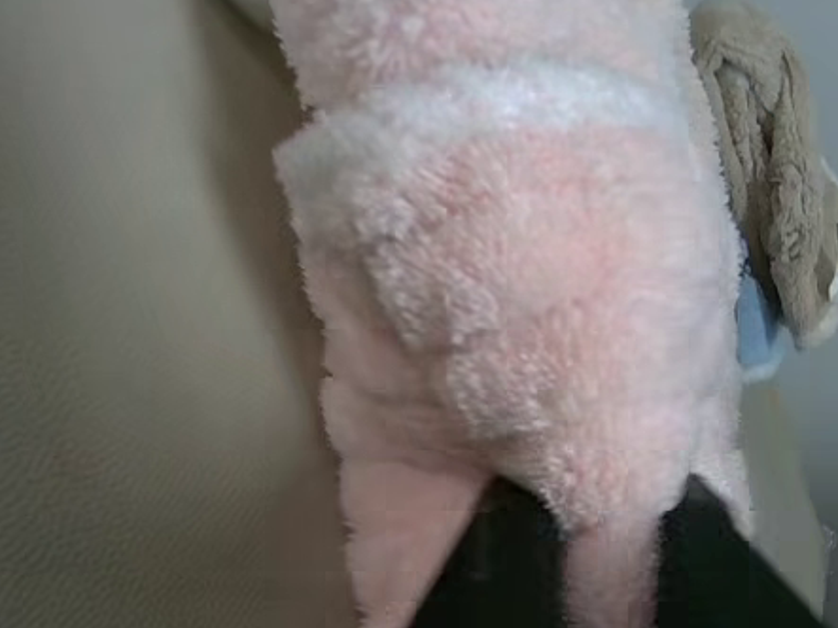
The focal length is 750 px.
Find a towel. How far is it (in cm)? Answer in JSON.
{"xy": [517, 235], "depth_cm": 7.0}
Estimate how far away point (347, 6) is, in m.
0.080
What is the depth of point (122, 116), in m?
0.105
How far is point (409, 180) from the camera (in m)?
0.072
